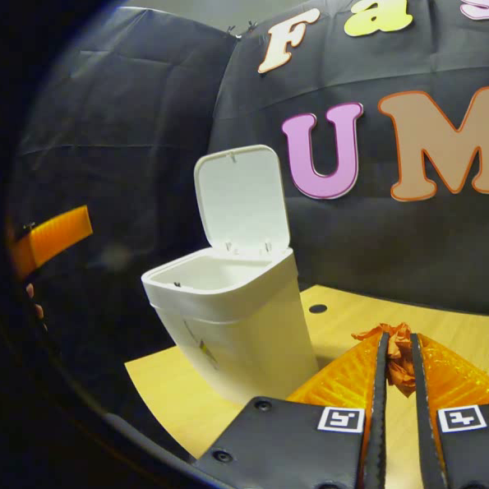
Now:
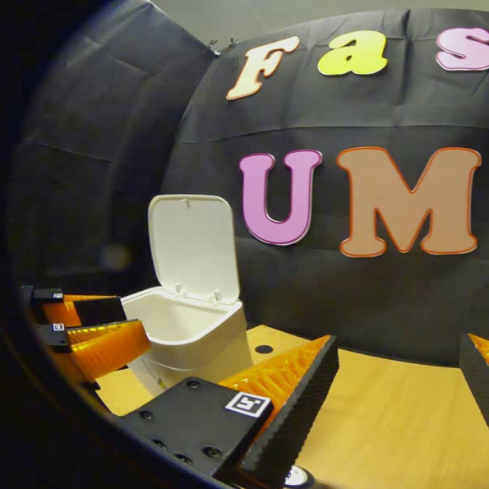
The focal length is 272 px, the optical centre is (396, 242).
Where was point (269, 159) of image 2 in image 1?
[310, 117]
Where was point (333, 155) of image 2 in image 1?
[374, 104]
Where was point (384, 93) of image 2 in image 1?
[415, 44]
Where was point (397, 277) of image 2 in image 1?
[449, 222]
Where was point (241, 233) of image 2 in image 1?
[290, 193]
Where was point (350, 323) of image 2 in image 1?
[404, 275]
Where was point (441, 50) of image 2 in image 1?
[464, 3]
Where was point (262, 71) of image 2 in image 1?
[289, 43]
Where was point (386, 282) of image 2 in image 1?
[439, 228]
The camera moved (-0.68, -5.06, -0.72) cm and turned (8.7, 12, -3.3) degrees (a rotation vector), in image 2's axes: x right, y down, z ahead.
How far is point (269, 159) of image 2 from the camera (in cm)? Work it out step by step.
Same point in image 1: (310, 117)
Lens distortion: too large to triangulate
Depth by eye ≈ 64.4 cm
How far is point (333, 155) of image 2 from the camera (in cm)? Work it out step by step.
Same point in image 1: (374, 104)
Lens distortion: too large to triangulate
Depth by eye ≈ 61.0 cm
